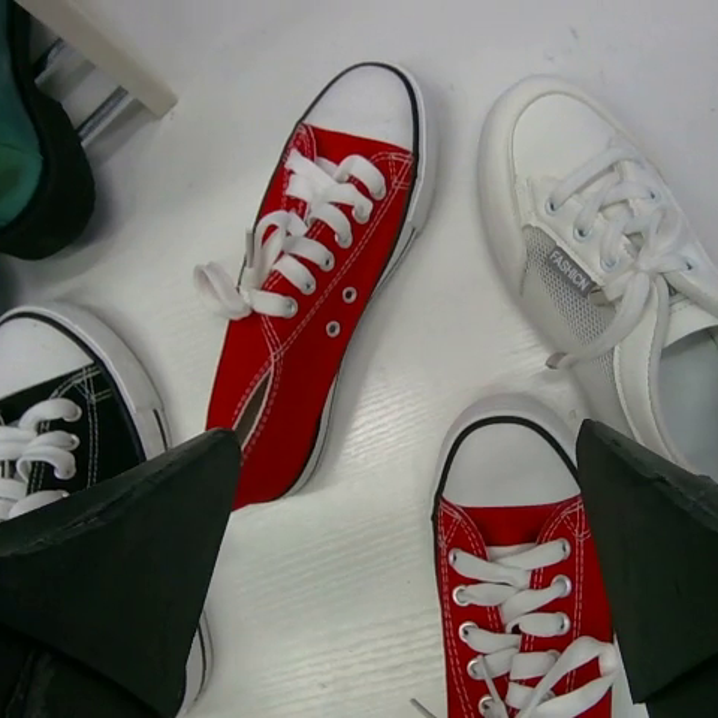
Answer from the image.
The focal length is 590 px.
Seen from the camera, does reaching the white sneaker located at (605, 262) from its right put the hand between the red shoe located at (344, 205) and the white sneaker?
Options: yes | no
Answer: no
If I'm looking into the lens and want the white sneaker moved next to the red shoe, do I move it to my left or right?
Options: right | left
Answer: right
